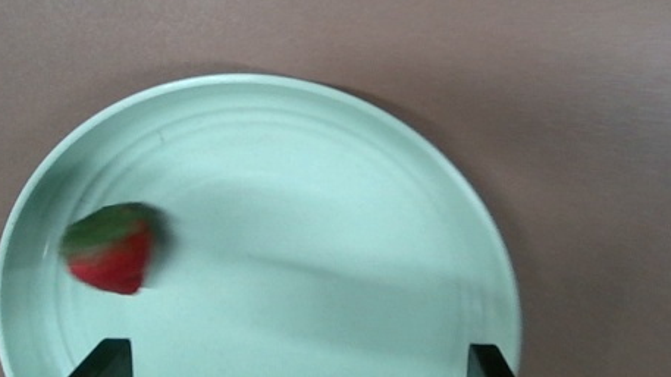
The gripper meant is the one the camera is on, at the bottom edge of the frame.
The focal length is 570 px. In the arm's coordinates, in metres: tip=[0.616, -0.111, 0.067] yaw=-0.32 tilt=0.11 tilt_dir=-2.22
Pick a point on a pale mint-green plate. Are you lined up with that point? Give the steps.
Pale mint-green plate: at (320, 297)
Where the gripper would land: (316, 282)
Offset right in the image ≈ 0.001 m
Offset up in the image ≈ -0.007 m
Image right, in the arm's axes = (cos(yaw), sin(yaw)) = (cos(-0.32), sin(-0.32)) = (0.949, -0.315)
Image up, in the arm's axes = (-sin(yaw), cos(yaw)) = (0.315, 0.949)
Move = offset right · image right + offset up · image up = 0.001 · (0.949, -0.315) + (-0.007) · (0.315, 0.949) = (-0.001, -0.007) m
Target = tip + move = (0.616, -0.111) + (-0.001, -0.007) = (0.615, -0.118) m
Distance to move = √((-0.001)² + (-0.007)²) = 0.007 m
Lined up (within 0.02 m)? 0.007 < 0.02, so yes
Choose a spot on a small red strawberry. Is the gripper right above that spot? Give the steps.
Small red strawberry: at (107, 245)
Where the gripper would land: (316, 282)
Offset right in the image ≈ -0.076 m
Offset up in the image ≈ 0.022 m
Image right, in the arm's axes = (cos(yaw), sin(yaw)) = (cos(-0.32), sin(-0.32)) = (0.949, -0.315)
Image up, in the arm's axes = (-sin(yaw), cos(yaw)) = (0.315, 0.949)
Move = offset right · image right + offset up · image up = -0.076 · (0.949, -0.315) + 0.022 · (0.315, 0.949) = (-0.065, 0.045) m
Target = tip + move = (0.616, -0.111) + (-0.065, 0.045) = (0.551, -0.066) m
Distance to move = √((-0.065)² + 0.045²) = 0.079 m
Lined up (within 0.02 m)? 0.079 ≥ 0.02, so no
